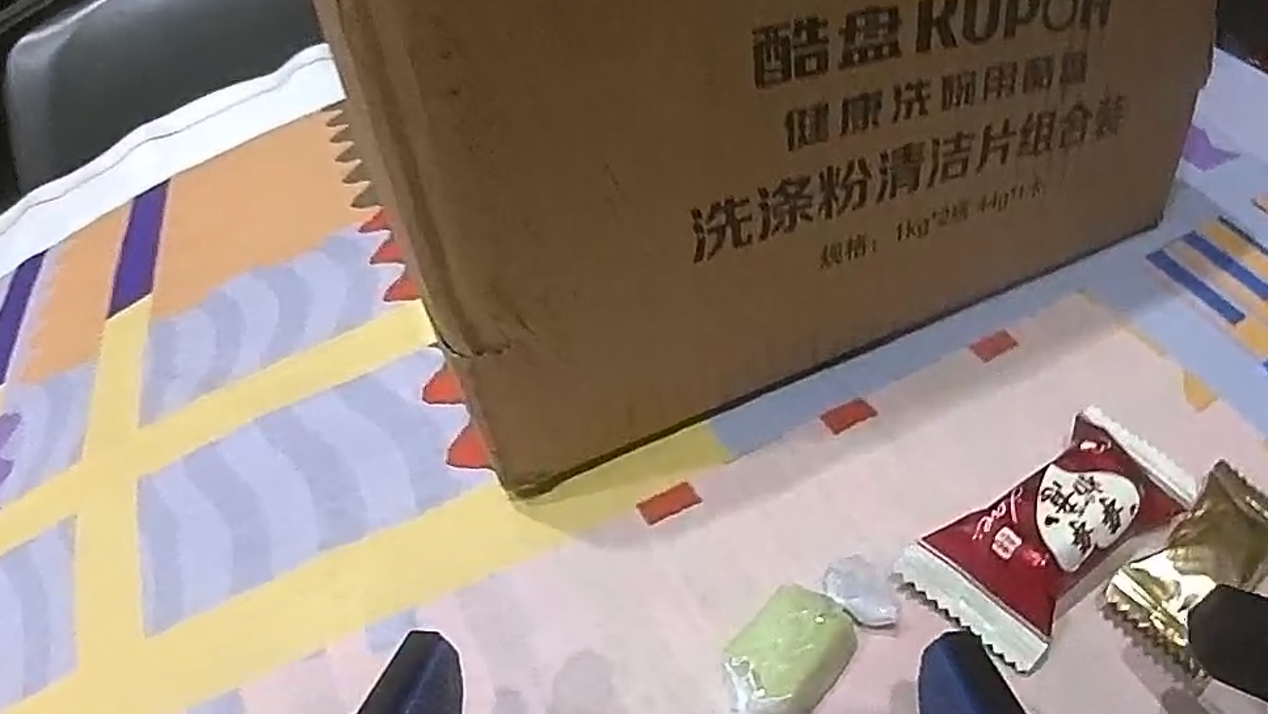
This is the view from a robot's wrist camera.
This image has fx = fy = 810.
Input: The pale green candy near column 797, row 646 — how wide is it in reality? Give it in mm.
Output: Somewhere near 27 millimeters.
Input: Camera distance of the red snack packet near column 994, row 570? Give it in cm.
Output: Somewhere near 15 centimeters.
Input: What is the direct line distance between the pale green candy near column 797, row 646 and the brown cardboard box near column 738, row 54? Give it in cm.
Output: It comes to 11 centimeters.
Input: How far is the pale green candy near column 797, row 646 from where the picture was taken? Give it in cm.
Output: The camera is 15 centimeters from the pale green candy near column 797, row 646.
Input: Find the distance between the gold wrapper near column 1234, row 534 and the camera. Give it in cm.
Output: About 15 centimeters from the camera.
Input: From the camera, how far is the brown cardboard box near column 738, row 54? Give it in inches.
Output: Looks like 5 inches.
